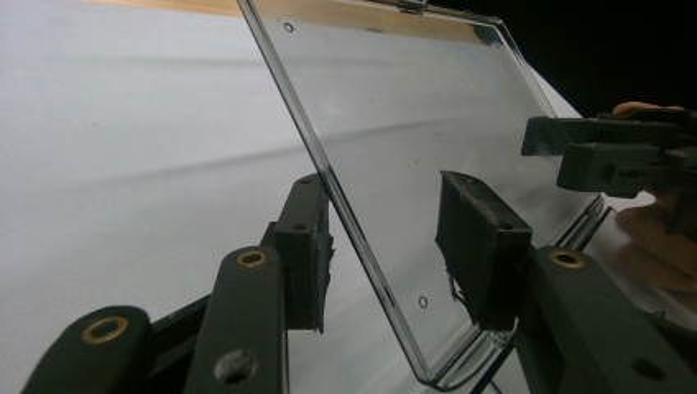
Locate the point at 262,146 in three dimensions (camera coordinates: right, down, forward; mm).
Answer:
(-41, -24, 168)

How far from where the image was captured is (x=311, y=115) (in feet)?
0.353

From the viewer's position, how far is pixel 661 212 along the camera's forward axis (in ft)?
0.693

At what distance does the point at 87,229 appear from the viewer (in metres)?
0.111

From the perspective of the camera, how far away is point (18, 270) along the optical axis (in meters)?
0.097

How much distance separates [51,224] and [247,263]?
0.265 ft

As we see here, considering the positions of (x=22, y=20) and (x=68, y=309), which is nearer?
(x=68, y=309)

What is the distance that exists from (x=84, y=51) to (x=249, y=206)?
3.91 inches

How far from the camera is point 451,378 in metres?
0.086

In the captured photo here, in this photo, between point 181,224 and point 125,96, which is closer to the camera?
point 181,224

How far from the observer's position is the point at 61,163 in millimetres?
120

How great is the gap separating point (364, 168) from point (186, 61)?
123mm

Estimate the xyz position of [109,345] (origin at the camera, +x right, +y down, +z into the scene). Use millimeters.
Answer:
(-34, 21, 51)

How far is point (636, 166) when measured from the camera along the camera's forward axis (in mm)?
176

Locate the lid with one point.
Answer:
[411,123]

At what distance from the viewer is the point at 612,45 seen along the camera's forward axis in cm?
80.8

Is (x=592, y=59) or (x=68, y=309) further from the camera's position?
(x=592, y=59)

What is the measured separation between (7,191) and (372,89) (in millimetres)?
124
